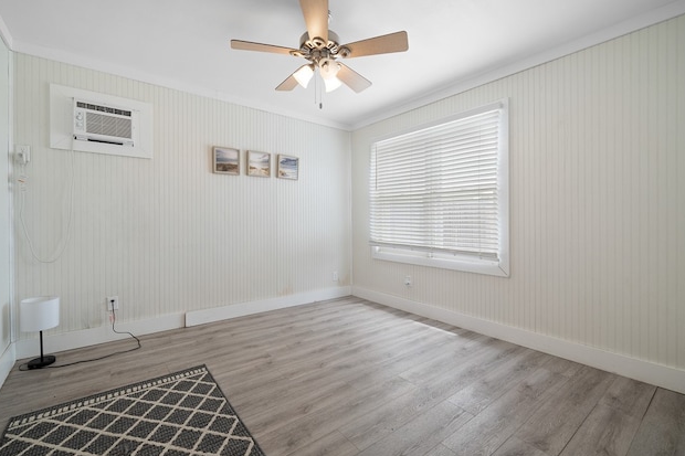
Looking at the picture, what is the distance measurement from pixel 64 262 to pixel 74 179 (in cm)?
76

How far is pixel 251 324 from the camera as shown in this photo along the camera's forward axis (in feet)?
11.3

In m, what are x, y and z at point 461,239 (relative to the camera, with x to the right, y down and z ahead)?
(1.32, 0.12, 3.37)

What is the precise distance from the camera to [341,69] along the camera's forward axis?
2395 mm

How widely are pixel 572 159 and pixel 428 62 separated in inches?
61.3

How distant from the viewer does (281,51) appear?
215 centimetres

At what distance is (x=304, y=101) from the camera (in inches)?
151

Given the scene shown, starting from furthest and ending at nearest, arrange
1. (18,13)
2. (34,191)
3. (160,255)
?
(160,255) > (34,191) > (18,13)

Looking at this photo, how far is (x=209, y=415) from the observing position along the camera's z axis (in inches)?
70.9

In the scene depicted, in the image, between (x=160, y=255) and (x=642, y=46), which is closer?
(x=642, y=46)

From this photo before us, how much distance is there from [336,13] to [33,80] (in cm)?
268

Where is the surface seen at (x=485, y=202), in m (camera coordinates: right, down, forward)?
(1.49, -0.27, 3.16)

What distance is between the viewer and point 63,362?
248 centimetres

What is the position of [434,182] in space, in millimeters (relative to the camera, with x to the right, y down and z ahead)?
(1111, -549, 3645)

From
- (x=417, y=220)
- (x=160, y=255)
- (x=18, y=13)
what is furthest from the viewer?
(x=417, y=220)

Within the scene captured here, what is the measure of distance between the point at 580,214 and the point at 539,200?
335 mm

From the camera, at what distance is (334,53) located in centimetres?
221

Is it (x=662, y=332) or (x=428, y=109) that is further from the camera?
(x=428, y=109)

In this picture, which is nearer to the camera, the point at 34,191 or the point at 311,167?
the point at 34,191

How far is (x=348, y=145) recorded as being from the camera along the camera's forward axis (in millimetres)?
4876

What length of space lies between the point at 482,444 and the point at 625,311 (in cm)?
169

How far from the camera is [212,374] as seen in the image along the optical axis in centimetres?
229

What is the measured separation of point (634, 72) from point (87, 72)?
4634 mm
